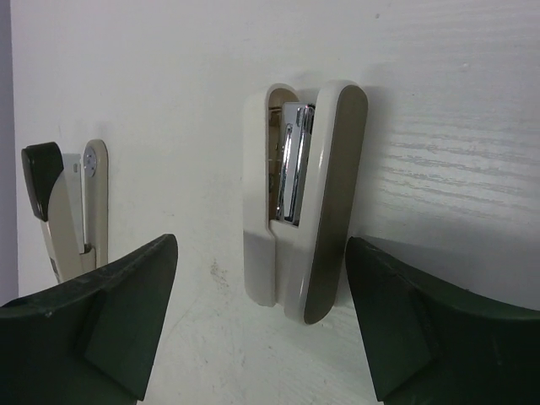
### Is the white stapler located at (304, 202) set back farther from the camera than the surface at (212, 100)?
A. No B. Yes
A.

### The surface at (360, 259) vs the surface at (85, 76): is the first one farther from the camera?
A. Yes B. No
B.

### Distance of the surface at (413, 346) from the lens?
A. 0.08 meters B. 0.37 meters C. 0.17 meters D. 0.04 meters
A.

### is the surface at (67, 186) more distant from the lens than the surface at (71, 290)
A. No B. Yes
B.

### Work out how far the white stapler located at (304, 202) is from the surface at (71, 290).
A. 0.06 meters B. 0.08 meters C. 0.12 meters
B.

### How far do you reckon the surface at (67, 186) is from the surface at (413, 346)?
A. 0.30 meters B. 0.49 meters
A.

